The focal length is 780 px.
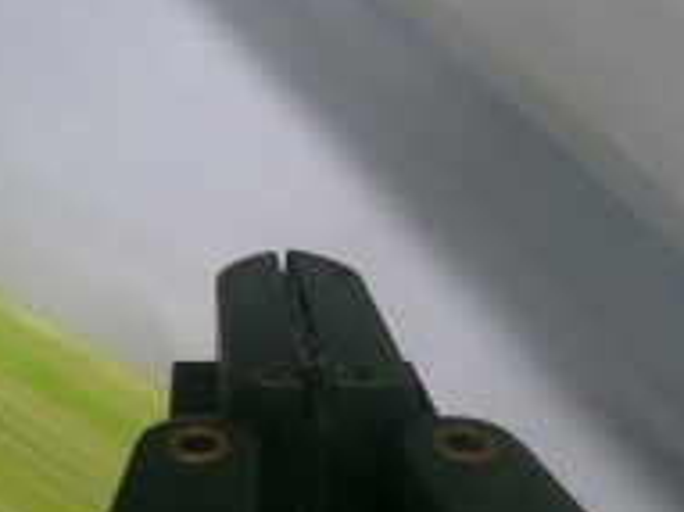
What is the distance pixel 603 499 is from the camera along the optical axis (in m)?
0.154

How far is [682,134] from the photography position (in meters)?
0.182

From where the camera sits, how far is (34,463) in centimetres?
15.5

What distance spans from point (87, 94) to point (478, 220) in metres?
0.105

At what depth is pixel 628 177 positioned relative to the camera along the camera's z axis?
0.181 meters

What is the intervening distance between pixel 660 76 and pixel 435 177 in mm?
54

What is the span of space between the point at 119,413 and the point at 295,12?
11.8cm

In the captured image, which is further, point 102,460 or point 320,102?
point 320,102

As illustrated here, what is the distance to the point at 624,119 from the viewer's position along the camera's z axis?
184mm

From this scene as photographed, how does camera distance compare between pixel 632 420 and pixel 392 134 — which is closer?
pixel 632 420

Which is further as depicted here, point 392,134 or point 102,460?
point 392,134

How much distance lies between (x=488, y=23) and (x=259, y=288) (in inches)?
4.82

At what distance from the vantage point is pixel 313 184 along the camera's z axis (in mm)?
188

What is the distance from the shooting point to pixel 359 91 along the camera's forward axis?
0.656 feet

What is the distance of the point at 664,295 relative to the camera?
174mm

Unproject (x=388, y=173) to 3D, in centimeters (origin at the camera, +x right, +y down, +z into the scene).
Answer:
(1.0, -1.9, 18.9)

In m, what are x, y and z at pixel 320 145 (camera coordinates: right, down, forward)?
(-0.006, -0.027, 0.193)

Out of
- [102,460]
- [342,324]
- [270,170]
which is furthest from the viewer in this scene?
[270,170]

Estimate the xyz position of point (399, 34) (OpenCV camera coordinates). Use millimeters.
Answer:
(14, -58, 208)

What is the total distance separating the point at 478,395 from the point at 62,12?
0.505 ft

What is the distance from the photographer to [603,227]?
181 mm

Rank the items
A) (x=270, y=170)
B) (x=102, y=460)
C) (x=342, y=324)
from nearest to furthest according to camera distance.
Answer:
(x=342, y=324) < (x=102, y=460) < (x=270, y=170)

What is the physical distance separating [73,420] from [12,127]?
3.30 inches
